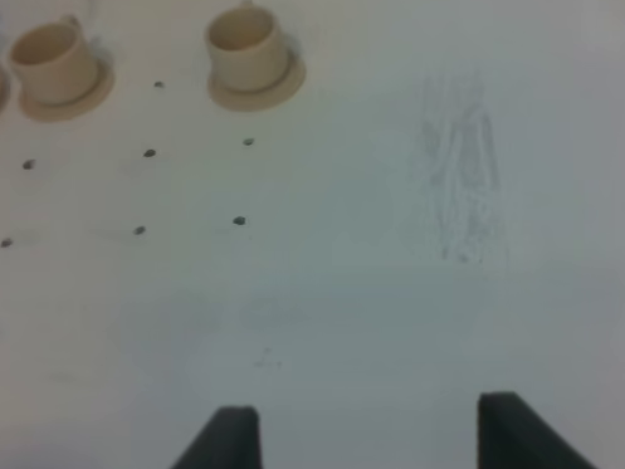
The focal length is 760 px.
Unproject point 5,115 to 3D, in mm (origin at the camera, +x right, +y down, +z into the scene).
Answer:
(-232, -91, 594)

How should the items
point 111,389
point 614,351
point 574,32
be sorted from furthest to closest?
point 574,32
point 111,389
point 614,351

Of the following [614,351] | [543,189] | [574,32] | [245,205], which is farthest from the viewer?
[574,32]

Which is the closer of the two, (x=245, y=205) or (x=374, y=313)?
(x=374, y=313)

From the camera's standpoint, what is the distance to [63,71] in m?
0.56

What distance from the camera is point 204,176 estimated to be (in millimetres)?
513

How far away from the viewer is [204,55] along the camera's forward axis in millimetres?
599

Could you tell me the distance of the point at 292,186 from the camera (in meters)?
0.49

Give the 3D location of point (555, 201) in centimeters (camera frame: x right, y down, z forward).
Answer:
(14.2, -1.9, 44.7)

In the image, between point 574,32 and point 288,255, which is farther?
point 574,32

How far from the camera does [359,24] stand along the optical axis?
1.940 feet

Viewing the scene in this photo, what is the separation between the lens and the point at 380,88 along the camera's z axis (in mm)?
540

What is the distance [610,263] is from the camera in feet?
1.36

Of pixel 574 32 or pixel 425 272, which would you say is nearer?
pixel 425 272

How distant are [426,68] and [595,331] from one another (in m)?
0.24

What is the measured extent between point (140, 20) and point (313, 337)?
1.174ft

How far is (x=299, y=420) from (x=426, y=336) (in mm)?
80

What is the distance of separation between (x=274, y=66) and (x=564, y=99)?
0.650 feet

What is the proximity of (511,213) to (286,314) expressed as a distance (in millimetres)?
145

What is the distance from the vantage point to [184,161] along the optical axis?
0.53 m

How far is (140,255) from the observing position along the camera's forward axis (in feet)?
1.57

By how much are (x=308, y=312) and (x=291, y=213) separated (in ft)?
0.25

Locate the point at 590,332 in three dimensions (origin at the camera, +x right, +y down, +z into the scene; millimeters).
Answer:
(142, 50, 389)
